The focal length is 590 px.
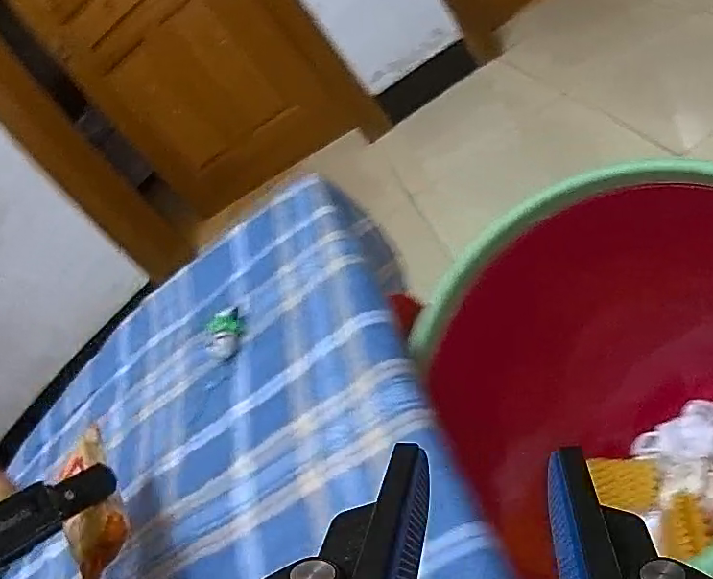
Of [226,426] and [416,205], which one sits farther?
[416,205]

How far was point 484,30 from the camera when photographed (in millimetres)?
1816

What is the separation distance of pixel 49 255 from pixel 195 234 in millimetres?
658

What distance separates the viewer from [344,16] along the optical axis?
5.592 feet

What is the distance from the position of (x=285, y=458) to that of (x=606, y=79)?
1.420 m

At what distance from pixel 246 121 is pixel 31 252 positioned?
3.014 ft

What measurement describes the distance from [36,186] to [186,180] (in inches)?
26.56

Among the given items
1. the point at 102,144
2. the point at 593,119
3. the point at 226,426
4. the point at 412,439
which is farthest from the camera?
the point at 102,144

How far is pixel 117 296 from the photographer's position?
6.762 feet

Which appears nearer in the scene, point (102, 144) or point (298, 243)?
point (298, 243)

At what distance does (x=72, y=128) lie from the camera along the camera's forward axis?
1879 mm

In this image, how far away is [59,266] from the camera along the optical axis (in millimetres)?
1938

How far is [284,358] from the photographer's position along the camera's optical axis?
36.0 cm

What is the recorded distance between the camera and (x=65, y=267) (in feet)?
6.389

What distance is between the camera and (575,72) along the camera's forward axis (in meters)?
1.489

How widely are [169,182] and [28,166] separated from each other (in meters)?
0.683

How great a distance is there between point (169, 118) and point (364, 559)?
227.8 centimetres

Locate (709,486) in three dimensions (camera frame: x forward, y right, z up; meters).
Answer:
(0.332, 0.233, -0.135)

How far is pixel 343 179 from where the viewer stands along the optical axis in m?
1.888

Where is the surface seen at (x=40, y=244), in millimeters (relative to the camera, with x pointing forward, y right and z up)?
(1882, -1130, 160)

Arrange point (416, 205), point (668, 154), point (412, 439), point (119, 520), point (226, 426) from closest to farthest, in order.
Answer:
point (412, 439), point (119, 520), point (226, 426), point (668, 154), point (416, 205)

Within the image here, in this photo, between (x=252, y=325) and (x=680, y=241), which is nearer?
(x=680, y=241)

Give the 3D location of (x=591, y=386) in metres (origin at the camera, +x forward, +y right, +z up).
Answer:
(0.400, 0.168, -0.071)
